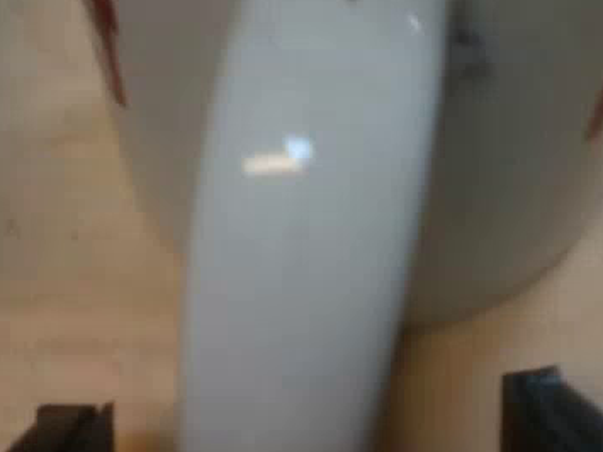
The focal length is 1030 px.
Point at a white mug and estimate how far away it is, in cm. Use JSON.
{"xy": [386, 21], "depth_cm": 7.9}
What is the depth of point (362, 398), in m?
0.079
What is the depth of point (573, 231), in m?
0.156
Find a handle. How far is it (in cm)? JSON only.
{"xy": [309, 199], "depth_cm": 7.3}
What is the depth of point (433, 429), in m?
0.148
